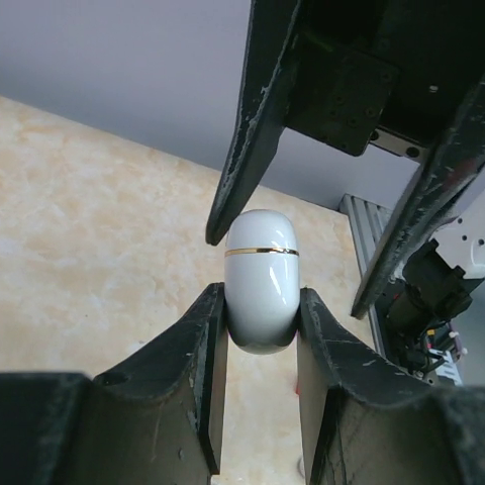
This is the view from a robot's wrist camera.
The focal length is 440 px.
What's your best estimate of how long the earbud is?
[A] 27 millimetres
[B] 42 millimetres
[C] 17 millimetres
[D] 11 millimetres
B
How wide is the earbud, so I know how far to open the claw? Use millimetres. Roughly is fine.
21 millimetres
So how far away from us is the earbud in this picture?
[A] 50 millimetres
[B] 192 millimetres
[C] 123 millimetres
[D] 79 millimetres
C
